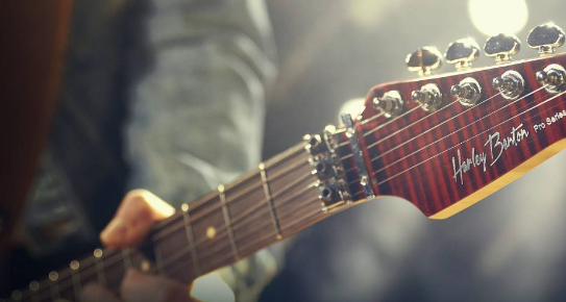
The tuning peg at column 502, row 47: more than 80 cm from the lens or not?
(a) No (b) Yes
(a) No
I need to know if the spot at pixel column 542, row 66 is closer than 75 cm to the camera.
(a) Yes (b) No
(a) Yes
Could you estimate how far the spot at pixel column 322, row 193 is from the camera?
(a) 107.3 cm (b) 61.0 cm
(b) 61.0 cm
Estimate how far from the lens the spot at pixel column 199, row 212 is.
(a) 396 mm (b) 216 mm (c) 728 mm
(c) 728 mm
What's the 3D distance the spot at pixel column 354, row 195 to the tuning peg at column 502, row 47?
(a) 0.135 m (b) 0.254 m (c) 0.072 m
(a) 0.135 m
